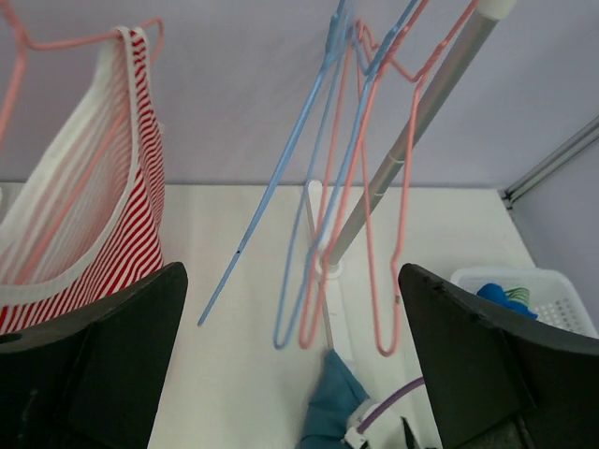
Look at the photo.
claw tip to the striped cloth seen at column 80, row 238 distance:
24.8 cm
